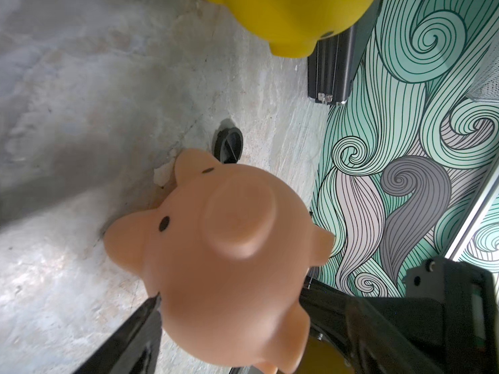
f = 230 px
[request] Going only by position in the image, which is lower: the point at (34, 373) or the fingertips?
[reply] the point at (34, 373)
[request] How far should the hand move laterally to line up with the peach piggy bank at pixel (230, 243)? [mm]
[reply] left 10
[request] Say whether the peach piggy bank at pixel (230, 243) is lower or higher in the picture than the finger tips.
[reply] higher
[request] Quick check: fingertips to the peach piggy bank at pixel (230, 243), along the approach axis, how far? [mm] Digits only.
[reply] 13
